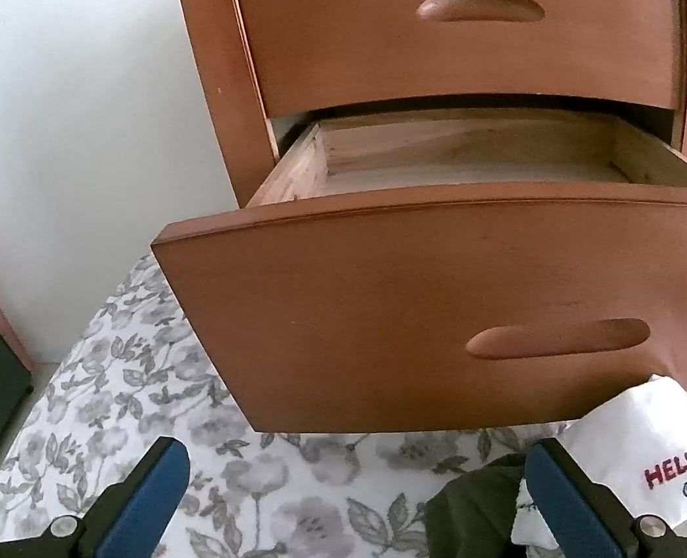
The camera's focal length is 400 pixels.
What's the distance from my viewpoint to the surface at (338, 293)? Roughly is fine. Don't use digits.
One hundred seventy-two millimetres.
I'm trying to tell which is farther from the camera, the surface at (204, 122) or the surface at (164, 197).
The surface at (164, 197).
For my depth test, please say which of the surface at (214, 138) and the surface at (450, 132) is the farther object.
The surface at (214, 138).
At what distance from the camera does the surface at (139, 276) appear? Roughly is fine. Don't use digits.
Seven hundred forty-five millimetres.
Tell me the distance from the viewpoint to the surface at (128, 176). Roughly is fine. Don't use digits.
Eight hundred six millimetres.
